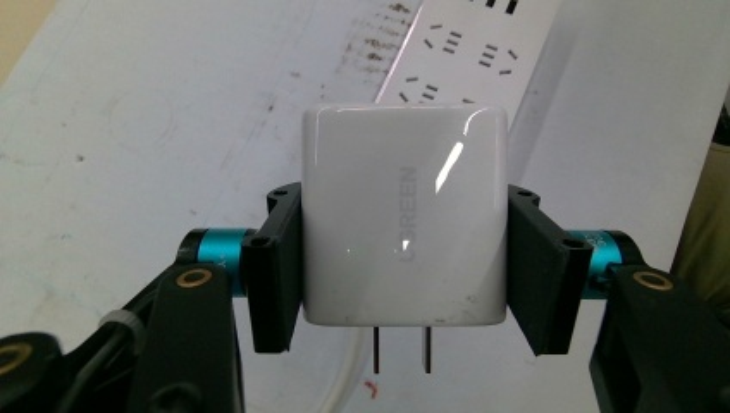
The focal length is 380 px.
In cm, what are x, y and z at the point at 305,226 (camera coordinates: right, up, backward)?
(-1.5, -0.5, -9.3)

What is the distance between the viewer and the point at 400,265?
8.9 centimetres

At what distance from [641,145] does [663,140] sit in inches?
0.63

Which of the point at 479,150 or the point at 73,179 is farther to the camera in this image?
the point at 73,179

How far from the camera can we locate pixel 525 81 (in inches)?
9.48

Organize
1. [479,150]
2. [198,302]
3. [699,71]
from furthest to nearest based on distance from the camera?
[699,71] > [479,150] > [198,302]

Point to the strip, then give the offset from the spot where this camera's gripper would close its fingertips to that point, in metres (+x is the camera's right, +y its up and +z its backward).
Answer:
[481, 43], offset (0.067, 0.115, -0.133)

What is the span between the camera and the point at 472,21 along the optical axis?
0.820 ft

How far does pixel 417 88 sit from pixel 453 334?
0.16 meters

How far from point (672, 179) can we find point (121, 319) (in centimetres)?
31.6

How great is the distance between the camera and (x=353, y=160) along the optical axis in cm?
8.6

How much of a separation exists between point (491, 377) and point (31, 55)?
1.384 feet

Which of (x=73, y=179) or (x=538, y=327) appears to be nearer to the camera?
(x=538, y=327)

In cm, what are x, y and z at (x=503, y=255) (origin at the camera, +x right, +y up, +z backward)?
(3.3, -1.2, -8.9)

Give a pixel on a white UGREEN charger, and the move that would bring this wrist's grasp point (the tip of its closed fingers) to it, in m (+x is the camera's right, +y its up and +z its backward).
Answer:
[402,214], offset (-0.001, 0.006, 0.028)

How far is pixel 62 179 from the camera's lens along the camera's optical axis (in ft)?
0.91

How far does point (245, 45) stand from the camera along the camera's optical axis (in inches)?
11.38

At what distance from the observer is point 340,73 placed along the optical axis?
28.0 centimetres

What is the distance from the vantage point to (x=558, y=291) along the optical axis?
71 millimetres
